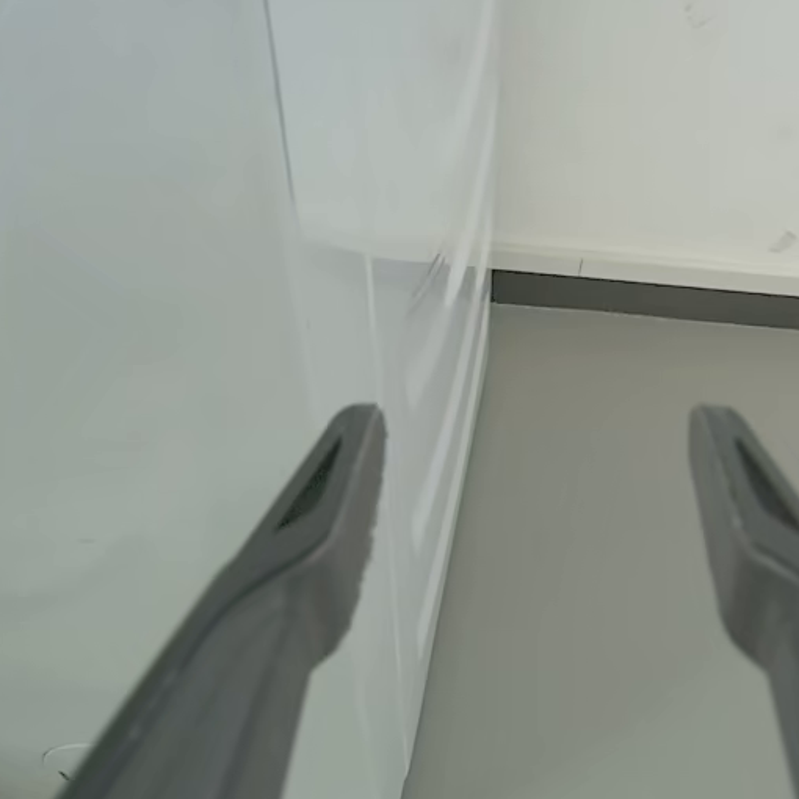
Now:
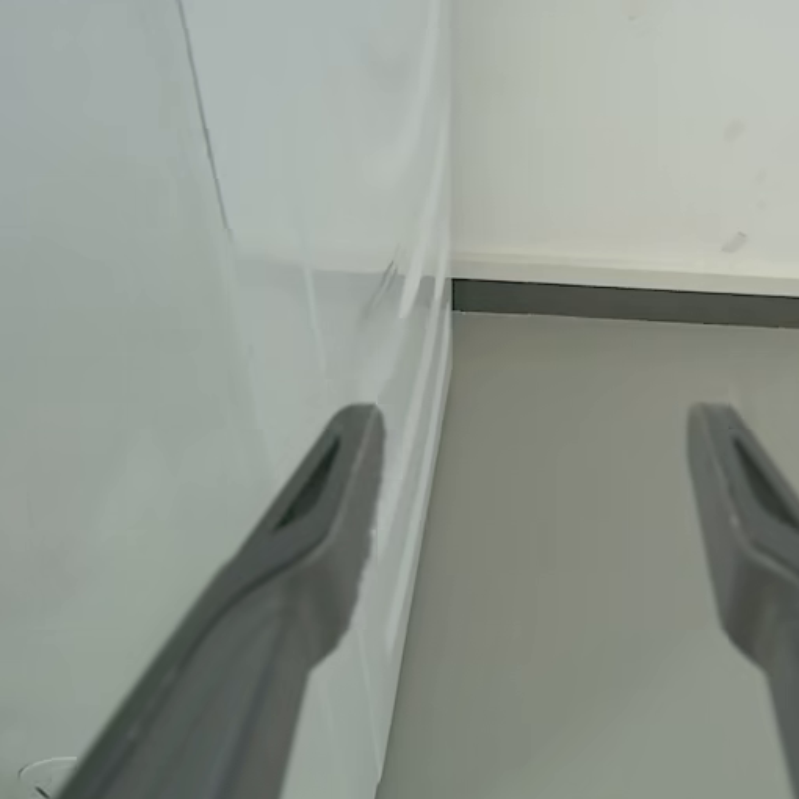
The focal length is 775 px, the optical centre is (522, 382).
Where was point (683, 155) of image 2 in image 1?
[735, 151]
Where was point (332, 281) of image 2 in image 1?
[389, 263]
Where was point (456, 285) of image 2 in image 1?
[497, 277]
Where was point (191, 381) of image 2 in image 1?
[245, 363]
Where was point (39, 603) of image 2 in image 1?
[72, 587]
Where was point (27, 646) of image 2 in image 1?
[57, 630]
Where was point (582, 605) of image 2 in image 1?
[614, 608]
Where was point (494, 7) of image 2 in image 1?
out of view
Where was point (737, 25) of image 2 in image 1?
[797, 18]
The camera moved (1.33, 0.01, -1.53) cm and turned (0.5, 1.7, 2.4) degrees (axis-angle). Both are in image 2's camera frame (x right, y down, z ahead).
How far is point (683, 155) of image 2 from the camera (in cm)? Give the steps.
Same point in image 1: (735, 151)
Lens distortion: small
Without the rotation = (735, 151) rotated by (-0.5, -1.7, -2.4) degrees = (700, 152)
Shift in x = 700 − 683 = 17 px
Pixels from centre = 700 − 522 = 178 px
Depth = (focal length × move right − pixels from centre × move ahead) ÷ shift = (775 × 1.33 − 178 × (-1.53)) ÷ 17 = (1030.75 − (-272.34)) ÷ 17 = 1303.09 ÷ 17 = 76.7 cm
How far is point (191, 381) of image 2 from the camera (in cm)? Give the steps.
Same point in image 1: (245, 363)
Lens distortion: small
Without the rotation = (245, 363) rotated by (-0.5, -1.7, -2.4) degrees = (218, 382)
Shift in x = 218 − 191 = 27 px
Pixels from centre = 218 − 522 = -304 px
Depth = (focal length × move right − pixels from centre × move ahead) ÷ shift = (775 × 1.33 − (-304) × (-1.53)) ÷ 27 = (1030.75 − 465.12) ÷ 27 = 565.63 ÷ 27 = 20.9 cm
